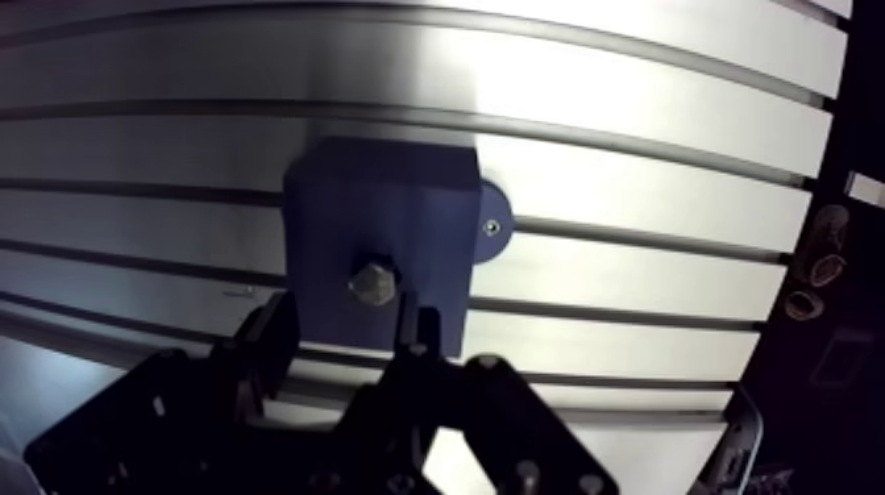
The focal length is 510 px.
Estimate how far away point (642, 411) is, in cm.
31.6
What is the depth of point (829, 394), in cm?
151.3
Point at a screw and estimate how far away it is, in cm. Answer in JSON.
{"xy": [493, 225], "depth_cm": 24.9}
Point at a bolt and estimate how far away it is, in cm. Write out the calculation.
Location: (373, 282)
Edges: (360, 270), (390, 301)
Span in pixels = √((390 − 360)² + (301 − 270)²) = 43 px
Real span ≈ 1.7 cm
Depth = focal length × real span / span in pixels = 510 × 1.7 / 43 = 20.2 cm
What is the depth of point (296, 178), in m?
0.180
